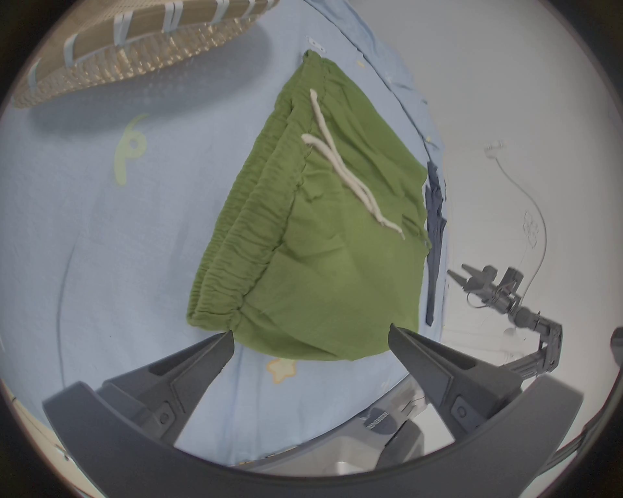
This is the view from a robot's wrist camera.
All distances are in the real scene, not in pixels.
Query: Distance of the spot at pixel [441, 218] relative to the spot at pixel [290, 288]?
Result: 83.6 cm
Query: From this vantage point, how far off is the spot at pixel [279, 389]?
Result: 13.3 cm
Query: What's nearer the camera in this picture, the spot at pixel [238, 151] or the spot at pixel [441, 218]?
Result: the spot at pixel [238, 151]
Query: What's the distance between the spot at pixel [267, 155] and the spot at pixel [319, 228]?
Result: 6.5 cm
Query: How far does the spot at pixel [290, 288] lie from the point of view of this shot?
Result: 11.1 cm
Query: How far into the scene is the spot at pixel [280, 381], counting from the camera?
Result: 13.5 cm
